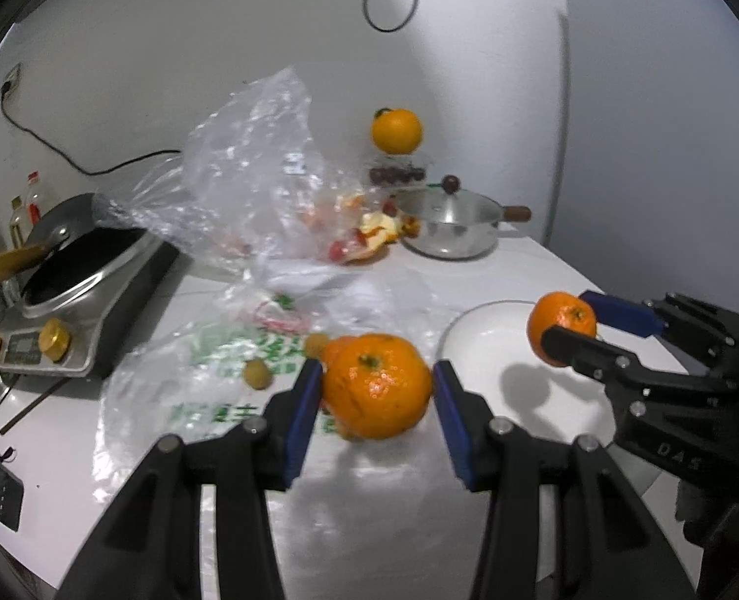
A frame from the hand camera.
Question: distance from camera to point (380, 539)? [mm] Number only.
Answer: 140

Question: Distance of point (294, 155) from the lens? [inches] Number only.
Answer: 13.3

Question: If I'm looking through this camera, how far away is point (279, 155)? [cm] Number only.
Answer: 32.5

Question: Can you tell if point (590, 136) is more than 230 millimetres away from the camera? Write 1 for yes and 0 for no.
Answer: 1

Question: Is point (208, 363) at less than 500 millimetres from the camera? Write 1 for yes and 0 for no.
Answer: 1

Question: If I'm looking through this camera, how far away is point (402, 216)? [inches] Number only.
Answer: 16.0

